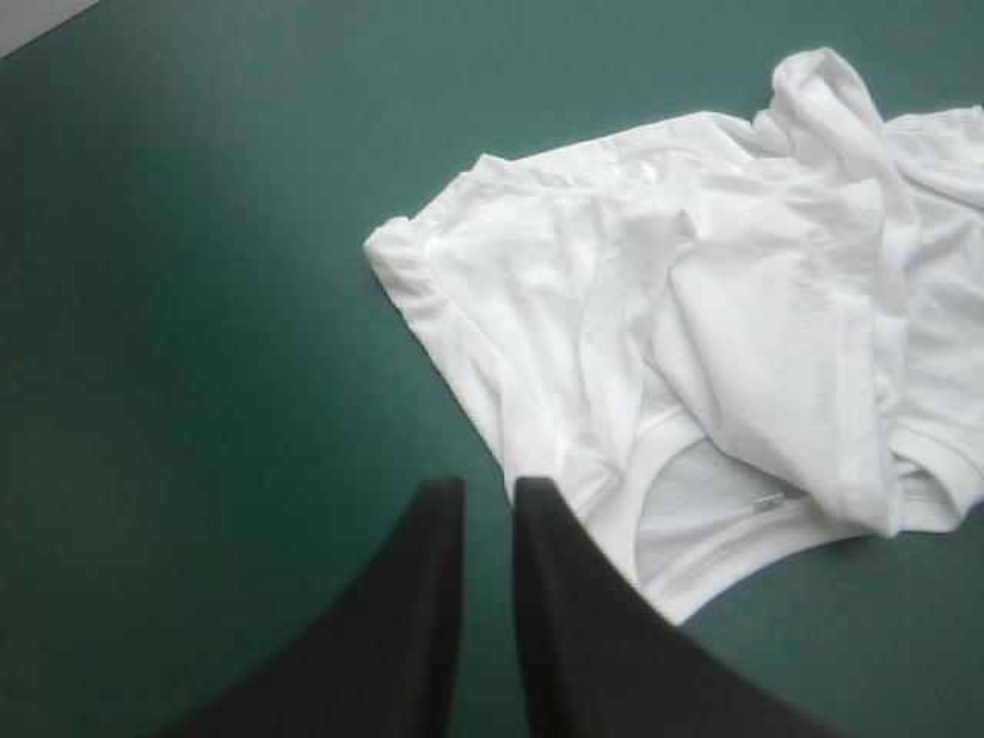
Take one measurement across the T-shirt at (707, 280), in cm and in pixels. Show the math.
Actual size ≈ 26.7 cm
Edge pixels: (654, 124), (800, 550)
Apparent size = √((800 - 654)² + (550 - 124)²) = 450 px
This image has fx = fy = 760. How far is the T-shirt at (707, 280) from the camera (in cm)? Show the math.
Depth = focal length · actual size / apparent size = 760 · 26.7 / 450 = 45.1 cm
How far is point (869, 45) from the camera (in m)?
0.496
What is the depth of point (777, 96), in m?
0.483
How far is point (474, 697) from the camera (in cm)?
38.3
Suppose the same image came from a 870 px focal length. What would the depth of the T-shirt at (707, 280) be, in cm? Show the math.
Depth = focal length · actual size / apparent size = 870 · 26.7 / 450 = 51.6 cm
